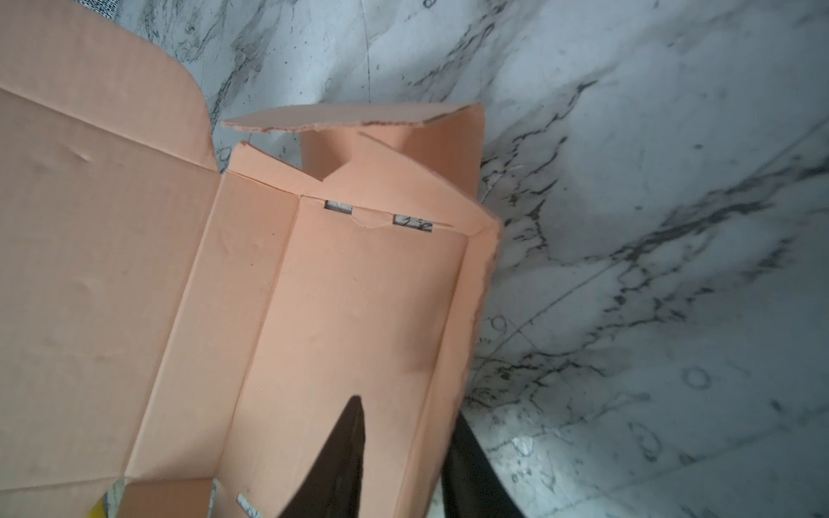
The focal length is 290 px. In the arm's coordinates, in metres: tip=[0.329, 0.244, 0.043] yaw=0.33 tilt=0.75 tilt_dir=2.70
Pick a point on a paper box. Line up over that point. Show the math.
Paper box: at (336, 291)
Going straight down, the gripper lands at: (428, 398)
Error right in the image: about -0.047 m
Error up in the image: about 0.034 m
Image right, in the arm's axes = (cos(yaw), sin(yaw)) = (cos(0.33), sin(0.33)) = (0.946, 0.324)
Image up, in the arm's axes = (-sin(yaw), cos(yaw)) = (-0.324, 0.946)
Move = error right * image right + error up * image up = -0.047 * (0.946, 0.324) + 0.034 * (-0.324, 0.946) = (-0.055, 0.017) m
New position = tip + move = (0.329, 0.244) + (-0.055, 0.017) = (0.274, 0.261) m
Length of the move = sqrt((-0.055)^2 + 0.017^2) = 0.058 m
Lined up before the move (within 0.02 m)? 0.058 >= 0.02, so no
